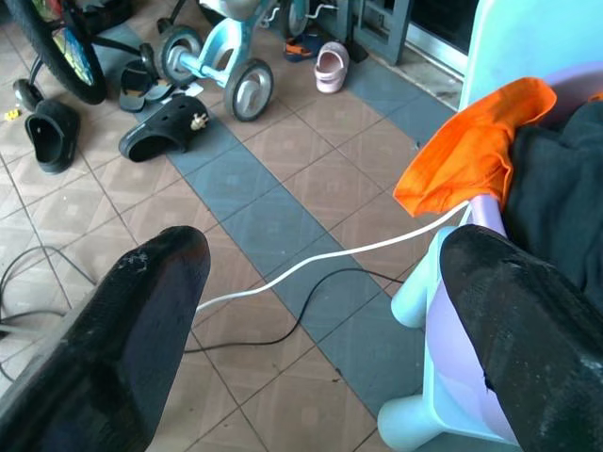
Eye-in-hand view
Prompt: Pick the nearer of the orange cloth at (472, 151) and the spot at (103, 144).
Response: Closer: the orange cloth at (472, 151)

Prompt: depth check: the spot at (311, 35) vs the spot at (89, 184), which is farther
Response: That's the spot at (311, 35).

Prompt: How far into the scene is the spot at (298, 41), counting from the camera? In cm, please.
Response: Somewhere near 124.1 cm.

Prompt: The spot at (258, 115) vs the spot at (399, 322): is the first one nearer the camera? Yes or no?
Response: No

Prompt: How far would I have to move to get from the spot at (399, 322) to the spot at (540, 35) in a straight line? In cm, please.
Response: I'd say 63.3 cm.

